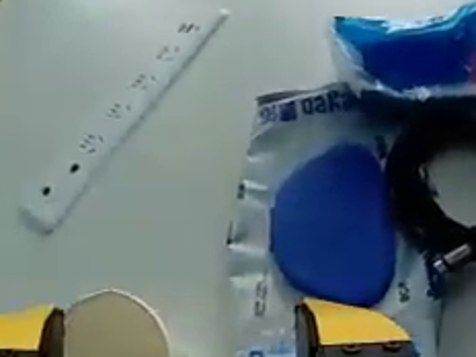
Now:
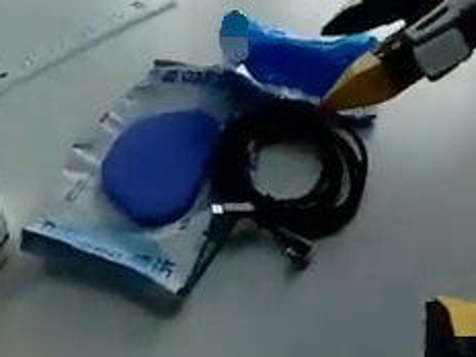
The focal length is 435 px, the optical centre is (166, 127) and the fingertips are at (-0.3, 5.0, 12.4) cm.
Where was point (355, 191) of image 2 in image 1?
out of view
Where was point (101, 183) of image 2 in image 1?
[282, 277]
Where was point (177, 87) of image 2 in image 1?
[300, 122]
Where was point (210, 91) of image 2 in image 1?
[338, 115]
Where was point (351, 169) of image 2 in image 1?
out of view
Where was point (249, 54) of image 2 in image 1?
[364, 59]
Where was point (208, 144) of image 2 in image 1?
[377, 184]
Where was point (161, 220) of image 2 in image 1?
[374, 296]
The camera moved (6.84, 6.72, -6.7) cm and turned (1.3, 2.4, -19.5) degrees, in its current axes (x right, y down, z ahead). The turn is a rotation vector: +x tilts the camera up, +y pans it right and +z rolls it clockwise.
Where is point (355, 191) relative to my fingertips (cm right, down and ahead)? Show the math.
In image 1: out of view, so can't triangulate
Depth ≈ 26.1 cm
Right of the camera ≈ 12.3 cm
Down from the camera ≈ 4.2 cm
From the fingertips = (right, down, depth) - fingertips = (12.3, 4.2, 26.1) - (-0.3, 5.0, 12.4) = (12.6, -0.8, 13.7) cm
Is that point where the fingertips would close? no
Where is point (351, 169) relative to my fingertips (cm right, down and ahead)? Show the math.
In image 1: out of view, so can't triangulate
Depth ≈ 27.5 cm
Right of the camera ≈ 12.6 cm
Down from the camera ≈ 2.8 cm
From the fingertips = (right, down, depth) - fingertips = (12.6, 2.8, 27.5) - (-0.3, 5.0, 12.4) = (12.9, -2.2, 15.1) cm
Is that point where the fingertips would close? no
